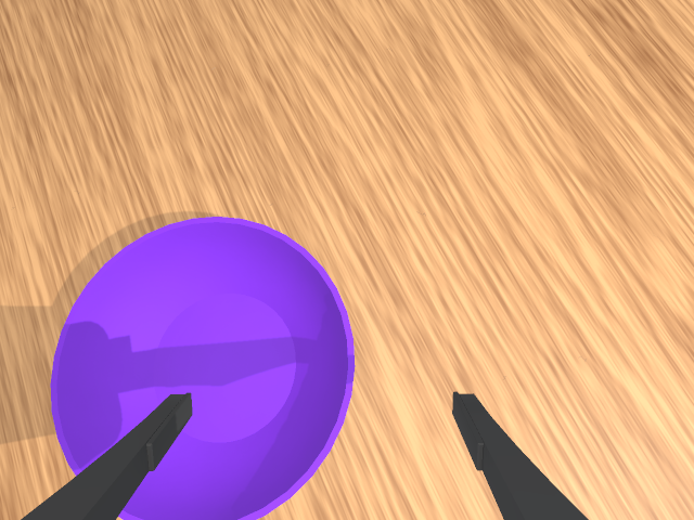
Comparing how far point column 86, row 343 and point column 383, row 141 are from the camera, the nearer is point column 86, row 343.
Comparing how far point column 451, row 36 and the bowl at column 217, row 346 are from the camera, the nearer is the bowl at column 217, row 346.
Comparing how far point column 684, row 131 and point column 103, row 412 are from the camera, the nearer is point column 103, row 412.
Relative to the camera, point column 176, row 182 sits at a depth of 28 cm.
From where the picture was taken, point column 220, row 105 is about 29 cm away.
